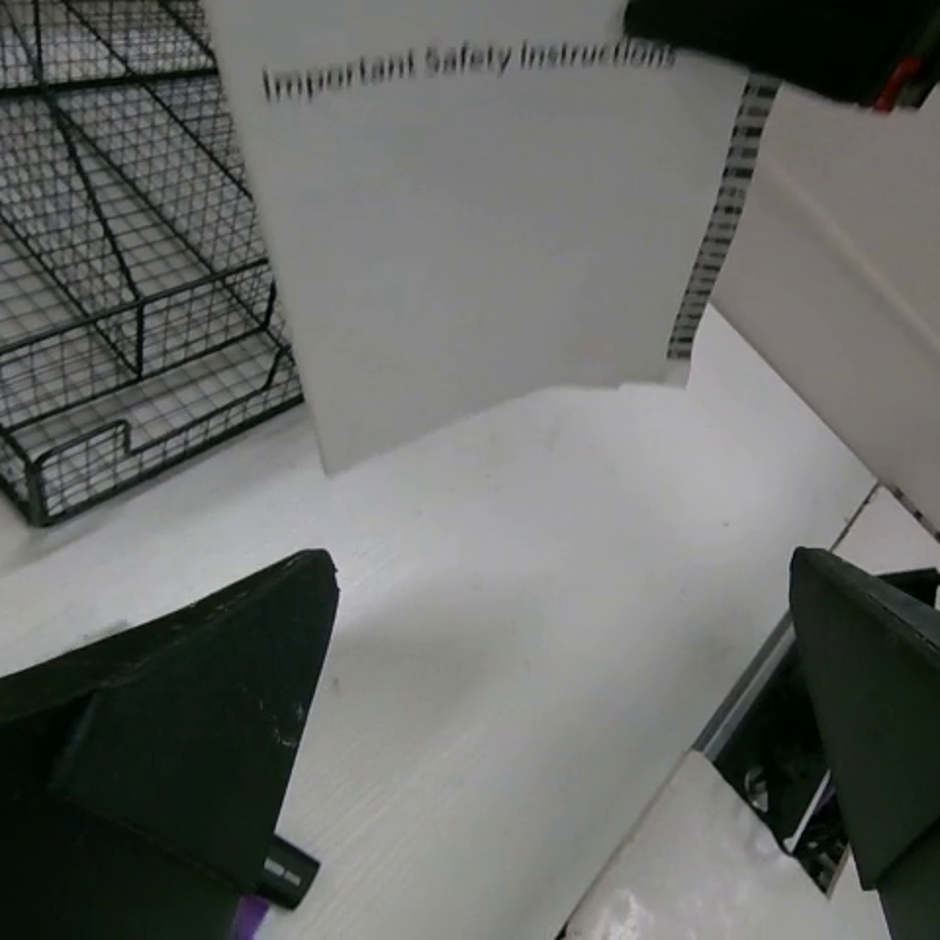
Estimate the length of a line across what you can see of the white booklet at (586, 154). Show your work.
Physical span ≈ 18.0 cm
Edges: (267, 237), (770, 107)
Apparent span = √((770 - 267)² + (237 - 107)²) = 520 px
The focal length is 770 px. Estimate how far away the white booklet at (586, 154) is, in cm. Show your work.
Depth = focal length · physical span / apparent span = 770 · 18.0 / 520 = 26.7 cm
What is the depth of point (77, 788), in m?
0.07
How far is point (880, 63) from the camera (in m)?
0.24
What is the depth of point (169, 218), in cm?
53.0
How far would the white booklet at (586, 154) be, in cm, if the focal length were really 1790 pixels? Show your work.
Depth = focal length · physical span / apparent span = 1790 · 18.0 / 520 = 62.0 cm
